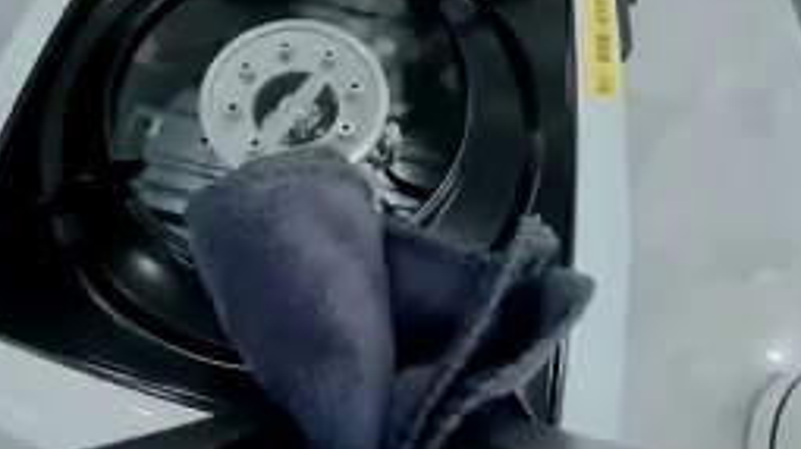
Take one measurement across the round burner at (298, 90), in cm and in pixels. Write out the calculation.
Actual size ≈ 5.7 cm
Endpoints: (201, 98), (386, 84)
Size in pixels = √((386 − 201)² + (98 − 84)²) = 186 px
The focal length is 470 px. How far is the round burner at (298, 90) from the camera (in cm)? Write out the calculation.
Distance = focal length × actual size / size in pixels = 470 × 5.7 / 186 = 14.4 cm
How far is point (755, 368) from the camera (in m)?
0.215
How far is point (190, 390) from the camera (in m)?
0.121
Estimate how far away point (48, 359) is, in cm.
13.2
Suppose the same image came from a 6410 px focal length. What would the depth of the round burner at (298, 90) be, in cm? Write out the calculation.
Distance = focal length × actual size / size in pixels = 6410 × 5.7 / 186 = 196.4 cm
